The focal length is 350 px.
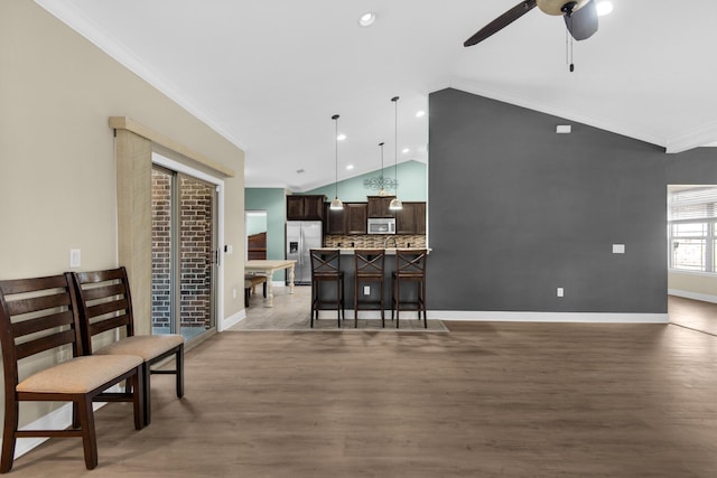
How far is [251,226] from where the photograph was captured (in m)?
9.26

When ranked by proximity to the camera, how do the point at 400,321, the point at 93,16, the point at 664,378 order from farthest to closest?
1. the point at 400,321
2. the point at 664,378
3. the point at 93,16

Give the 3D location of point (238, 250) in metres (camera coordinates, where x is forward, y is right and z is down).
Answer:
(5.02, -1.72, 0.16)

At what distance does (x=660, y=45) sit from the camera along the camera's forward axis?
11.4 feet

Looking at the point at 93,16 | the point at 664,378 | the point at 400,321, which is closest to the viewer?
the point at 93,16

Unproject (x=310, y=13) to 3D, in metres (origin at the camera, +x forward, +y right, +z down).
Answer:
(2.92, -0.39, -1.87)

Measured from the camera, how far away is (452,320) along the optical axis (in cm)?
496

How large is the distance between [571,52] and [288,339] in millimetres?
4419

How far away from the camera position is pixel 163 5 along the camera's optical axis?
2.38 m

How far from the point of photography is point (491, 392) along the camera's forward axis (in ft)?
8.77

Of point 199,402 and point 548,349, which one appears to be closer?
point 199,402

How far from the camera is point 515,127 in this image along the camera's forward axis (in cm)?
508

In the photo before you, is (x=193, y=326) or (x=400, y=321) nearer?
(x=193, y=326)

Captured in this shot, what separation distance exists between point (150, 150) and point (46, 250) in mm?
1113

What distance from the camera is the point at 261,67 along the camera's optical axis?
3479 millimetres

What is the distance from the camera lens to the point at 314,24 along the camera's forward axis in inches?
120

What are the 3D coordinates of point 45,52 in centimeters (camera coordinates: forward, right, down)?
(202, -180, -107)

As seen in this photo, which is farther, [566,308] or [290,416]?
[566,308]

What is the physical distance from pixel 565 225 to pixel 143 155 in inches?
204

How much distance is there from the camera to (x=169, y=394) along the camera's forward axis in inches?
104

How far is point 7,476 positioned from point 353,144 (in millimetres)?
6375

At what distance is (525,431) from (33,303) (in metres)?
2.88

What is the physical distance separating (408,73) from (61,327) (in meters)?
4.32
